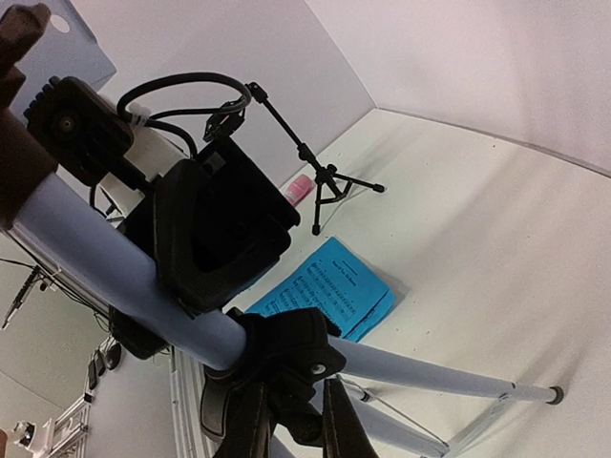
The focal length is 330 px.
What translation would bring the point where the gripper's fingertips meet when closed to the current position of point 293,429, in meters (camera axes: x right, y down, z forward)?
(-0.001, 0.013, 0.001)

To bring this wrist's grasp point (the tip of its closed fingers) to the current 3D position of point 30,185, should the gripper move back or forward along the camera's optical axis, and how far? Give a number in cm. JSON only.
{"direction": "back", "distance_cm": 3.3}

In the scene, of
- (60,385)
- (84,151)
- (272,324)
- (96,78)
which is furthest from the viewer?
(60,385)

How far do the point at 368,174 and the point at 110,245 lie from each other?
684 millimetres

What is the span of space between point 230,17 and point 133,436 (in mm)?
1040

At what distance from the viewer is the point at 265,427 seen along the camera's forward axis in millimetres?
82

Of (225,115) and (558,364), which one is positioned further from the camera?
(225,115)

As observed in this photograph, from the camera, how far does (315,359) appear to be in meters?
0.104

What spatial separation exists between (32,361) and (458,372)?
1.822 meters

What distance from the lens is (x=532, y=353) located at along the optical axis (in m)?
0.282

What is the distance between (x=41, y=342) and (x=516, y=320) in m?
1.715

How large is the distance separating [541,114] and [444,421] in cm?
47.3

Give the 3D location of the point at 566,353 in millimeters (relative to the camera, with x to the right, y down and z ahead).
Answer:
(287, 133, 253)

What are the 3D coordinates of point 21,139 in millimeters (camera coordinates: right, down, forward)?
(-72, -23, 62)

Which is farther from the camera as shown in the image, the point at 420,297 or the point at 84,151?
the point at 420,297

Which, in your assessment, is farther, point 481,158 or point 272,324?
point 481,158

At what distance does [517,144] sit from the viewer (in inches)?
19.19

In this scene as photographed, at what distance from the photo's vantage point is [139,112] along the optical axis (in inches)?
6.06

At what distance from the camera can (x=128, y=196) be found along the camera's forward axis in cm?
16.4

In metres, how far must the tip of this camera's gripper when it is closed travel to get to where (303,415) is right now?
0.008

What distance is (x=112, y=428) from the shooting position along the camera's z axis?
63.3 centimetres

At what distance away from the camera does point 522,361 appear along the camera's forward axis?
28.5cm

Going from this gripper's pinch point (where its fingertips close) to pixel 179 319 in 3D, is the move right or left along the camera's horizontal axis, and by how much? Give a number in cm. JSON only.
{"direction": "left", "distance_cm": 3.4}

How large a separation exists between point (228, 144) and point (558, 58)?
453mm

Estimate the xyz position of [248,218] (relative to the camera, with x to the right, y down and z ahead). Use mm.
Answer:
(-25, -6, 159)

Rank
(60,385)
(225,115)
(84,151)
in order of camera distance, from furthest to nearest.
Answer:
(60,385) → (225,115) → (84,151)

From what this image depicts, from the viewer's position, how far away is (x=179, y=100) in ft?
2.513
